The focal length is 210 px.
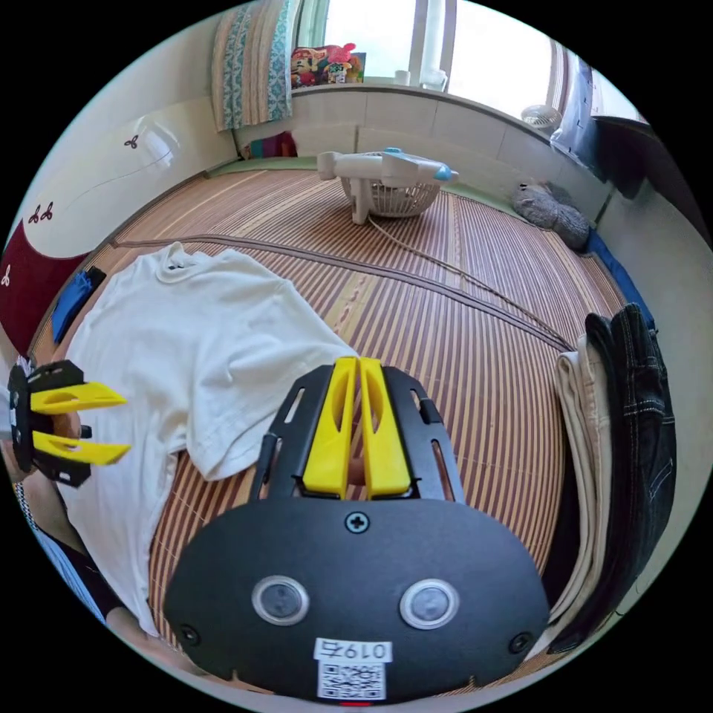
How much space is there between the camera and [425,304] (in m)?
0.305

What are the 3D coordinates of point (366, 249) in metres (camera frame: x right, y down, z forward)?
(0.014, -0.226, 0.387)

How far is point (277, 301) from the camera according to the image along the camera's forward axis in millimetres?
280

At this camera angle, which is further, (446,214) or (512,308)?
(446,214)

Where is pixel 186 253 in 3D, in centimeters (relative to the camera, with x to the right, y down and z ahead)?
(-41.1, -25.5, 34.8)

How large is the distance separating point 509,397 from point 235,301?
0.423 metres

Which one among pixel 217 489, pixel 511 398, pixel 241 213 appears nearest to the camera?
pixel 217 489

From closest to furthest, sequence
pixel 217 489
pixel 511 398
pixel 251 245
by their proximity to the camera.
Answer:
pixel 217 489
pixel 511 398
pixel 251 245

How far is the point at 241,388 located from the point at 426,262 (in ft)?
1.266

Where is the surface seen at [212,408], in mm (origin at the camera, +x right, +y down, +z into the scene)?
(-172, 54, 203)

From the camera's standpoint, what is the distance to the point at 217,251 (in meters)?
0.366

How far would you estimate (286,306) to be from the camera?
27.6 centimetres

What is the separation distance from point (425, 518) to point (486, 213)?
1.002 m

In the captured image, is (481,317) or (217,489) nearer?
(217,489)

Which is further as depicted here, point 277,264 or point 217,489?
point 277,264

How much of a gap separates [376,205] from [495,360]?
466mm

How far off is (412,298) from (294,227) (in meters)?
0.355

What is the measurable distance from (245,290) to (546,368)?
512 millimetres

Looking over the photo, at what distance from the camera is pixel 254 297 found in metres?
0.287

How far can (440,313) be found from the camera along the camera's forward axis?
0.297 meters

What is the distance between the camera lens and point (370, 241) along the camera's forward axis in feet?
1.355

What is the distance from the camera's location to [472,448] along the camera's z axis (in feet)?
0.652

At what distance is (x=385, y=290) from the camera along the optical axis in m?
0.318
